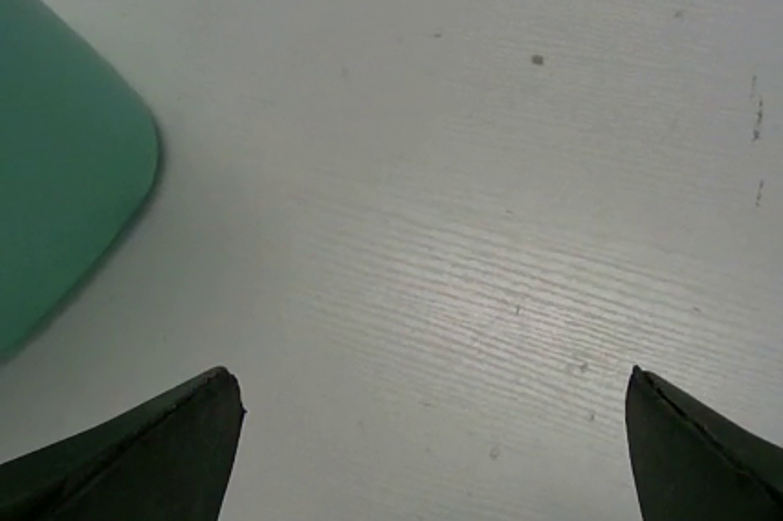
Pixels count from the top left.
Euclidean distance to the green bottle @ [15, 145] from fingertips: 24 cm
